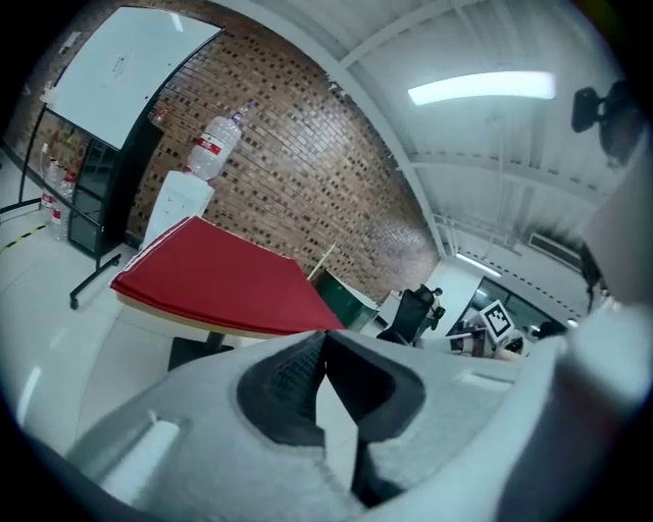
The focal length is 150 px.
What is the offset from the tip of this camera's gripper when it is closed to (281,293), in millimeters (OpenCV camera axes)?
(-162, 70, 393)

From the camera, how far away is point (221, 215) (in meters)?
1.224

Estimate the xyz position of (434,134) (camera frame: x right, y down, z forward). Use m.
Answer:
(1.423, -1.629, 1.465)

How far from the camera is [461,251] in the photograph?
3768mm

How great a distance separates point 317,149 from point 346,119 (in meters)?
0.515

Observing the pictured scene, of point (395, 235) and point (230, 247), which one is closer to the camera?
point (230, 247)

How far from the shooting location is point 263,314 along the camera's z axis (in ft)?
1.141

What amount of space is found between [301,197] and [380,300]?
2702mm

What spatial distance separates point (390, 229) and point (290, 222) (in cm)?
166.7

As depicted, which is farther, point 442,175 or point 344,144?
point 442,175

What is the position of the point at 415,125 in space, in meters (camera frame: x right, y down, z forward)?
(1.207, -1.776, 1.534)

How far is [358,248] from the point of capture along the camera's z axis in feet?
7.308

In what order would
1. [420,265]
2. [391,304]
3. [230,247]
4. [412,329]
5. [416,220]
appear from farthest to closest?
[420,265], [391,304], [416,220], [412,329], [230,247]

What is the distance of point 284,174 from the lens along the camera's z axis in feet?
4.433

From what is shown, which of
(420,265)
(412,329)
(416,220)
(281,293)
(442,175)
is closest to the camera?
(281,293)

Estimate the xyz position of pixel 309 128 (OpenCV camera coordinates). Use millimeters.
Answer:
(-165, -1260, 1256)

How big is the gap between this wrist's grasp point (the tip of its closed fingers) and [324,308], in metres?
0.501

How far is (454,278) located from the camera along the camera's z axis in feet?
12.246

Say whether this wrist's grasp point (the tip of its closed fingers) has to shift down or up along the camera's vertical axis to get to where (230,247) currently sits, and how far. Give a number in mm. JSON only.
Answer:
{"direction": "up", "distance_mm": 93}

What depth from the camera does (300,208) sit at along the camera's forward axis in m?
1.574

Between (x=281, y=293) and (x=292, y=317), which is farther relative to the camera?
(x=281, y=293)

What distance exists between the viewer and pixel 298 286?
637 millimetres

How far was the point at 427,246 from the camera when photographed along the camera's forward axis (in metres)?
3.369

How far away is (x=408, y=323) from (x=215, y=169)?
2.226 meters

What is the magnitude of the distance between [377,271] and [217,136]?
109.06 inches

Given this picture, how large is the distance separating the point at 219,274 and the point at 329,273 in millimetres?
1483

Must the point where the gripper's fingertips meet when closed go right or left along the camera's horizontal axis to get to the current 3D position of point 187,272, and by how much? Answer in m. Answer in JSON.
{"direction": "left", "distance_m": 0.334}
